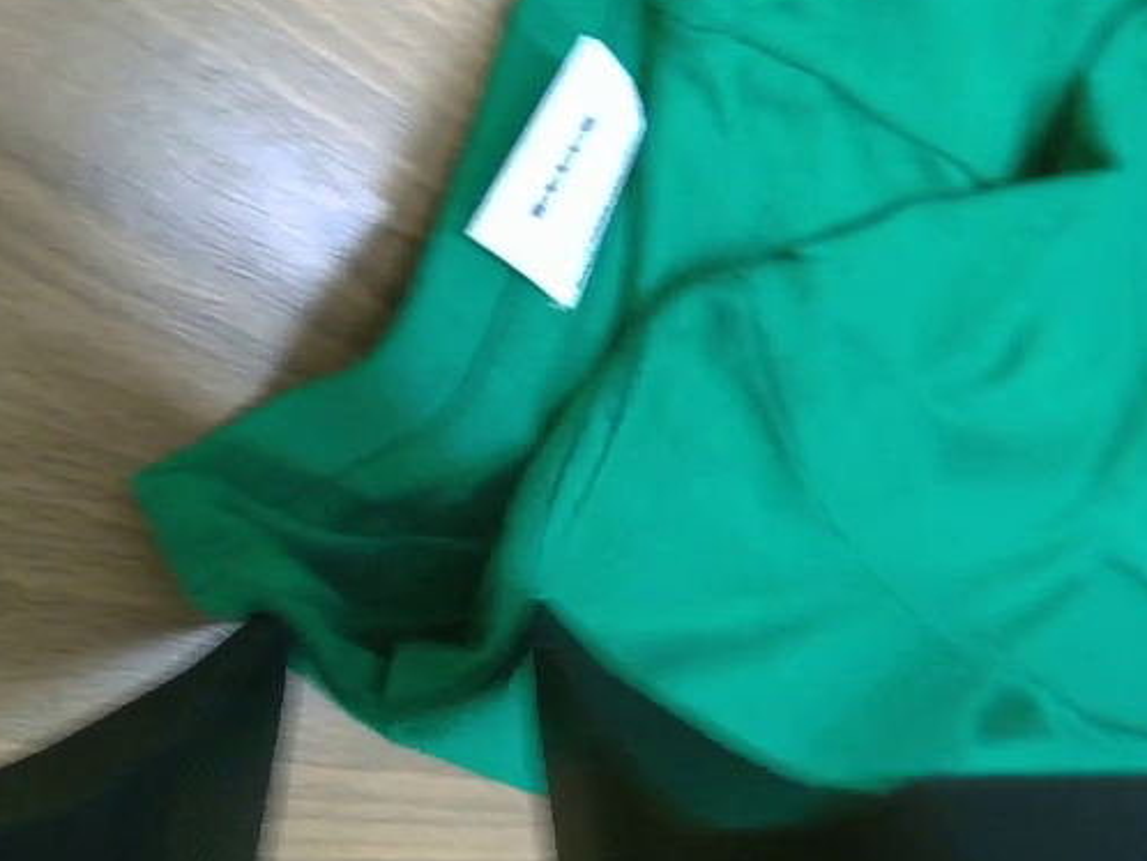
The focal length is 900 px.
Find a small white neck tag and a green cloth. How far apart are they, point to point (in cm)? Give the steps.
Small white neck tag: at (544, 210), depth: about 14.1 cm
Green cloth: at (832, 463), depth: about 20.7 cm
Gap across the image: about 8.2 cm
Depth gap = 20.7 - 14.1 = 6.6 cm
Total distance = sqrt(gap across the image^2 + depth gap^2) = sqrt(8.2^2 + 6.6^2) = 10.5 cm
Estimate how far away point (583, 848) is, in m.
0.10
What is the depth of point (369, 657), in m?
0.16
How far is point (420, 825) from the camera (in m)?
0.20
